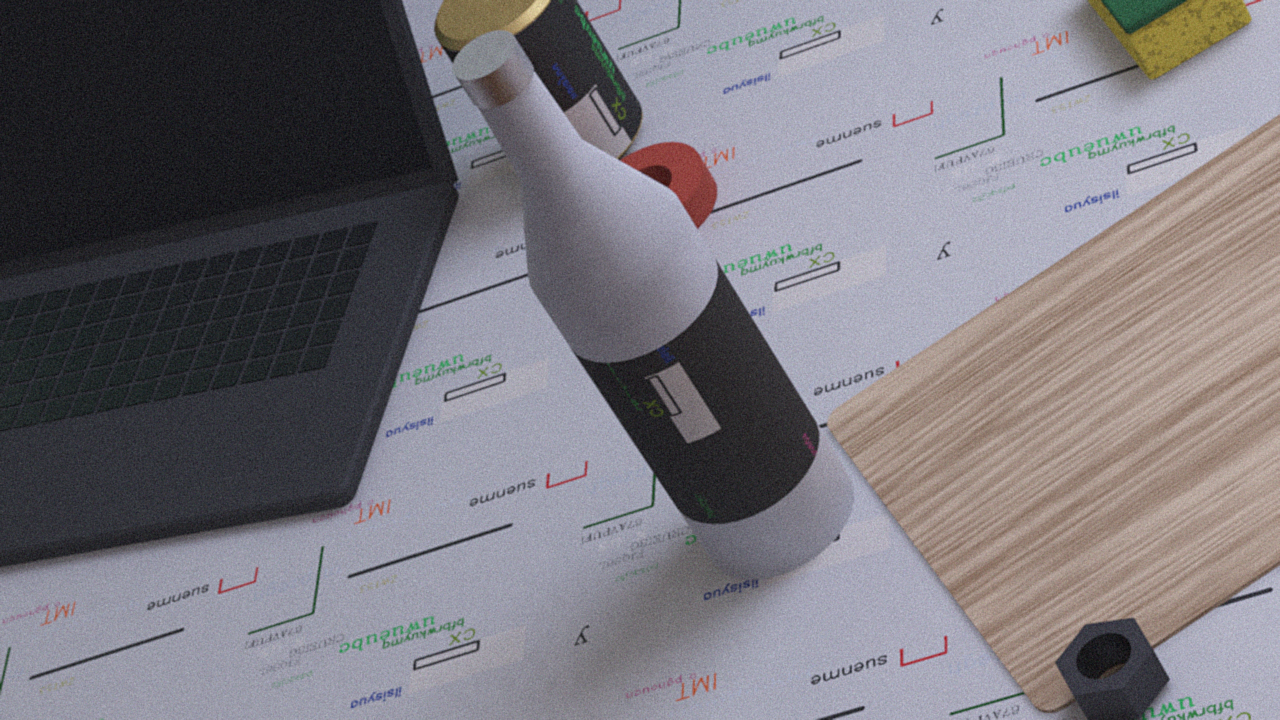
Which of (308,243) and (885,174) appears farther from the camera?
(308,243)

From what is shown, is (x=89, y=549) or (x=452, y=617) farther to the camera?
(x=89, y=549)

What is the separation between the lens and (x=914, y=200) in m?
1.882

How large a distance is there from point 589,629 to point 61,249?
0.548 metres

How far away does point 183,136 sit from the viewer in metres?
2.118

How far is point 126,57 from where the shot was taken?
6.941 feet

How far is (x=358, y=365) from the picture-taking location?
1978mm

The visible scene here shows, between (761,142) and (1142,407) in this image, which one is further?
(761,142)

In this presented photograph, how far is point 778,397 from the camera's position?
169.3cm

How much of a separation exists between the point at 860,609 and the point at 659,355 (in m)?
0.154

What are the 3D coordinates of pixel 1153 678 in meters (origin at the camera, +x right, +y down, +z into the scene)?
(0.214, 0.133, 1.567)

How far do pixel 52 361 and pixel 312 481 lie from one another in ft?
0.837

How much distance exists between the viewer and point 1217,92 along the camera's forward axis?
6.015 feet

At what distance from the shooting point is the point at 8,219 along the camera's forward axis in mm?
2184

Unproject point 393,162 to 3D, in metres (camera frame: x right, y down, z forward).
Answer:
(-0.136, -0.109, 2.069)

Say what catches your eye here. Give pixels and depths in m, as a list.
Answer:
- laptop (204,259): 2.115 m

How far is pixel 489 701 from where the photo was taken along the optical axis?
1764 mm

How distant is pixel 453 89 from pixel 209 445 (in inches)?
11.08
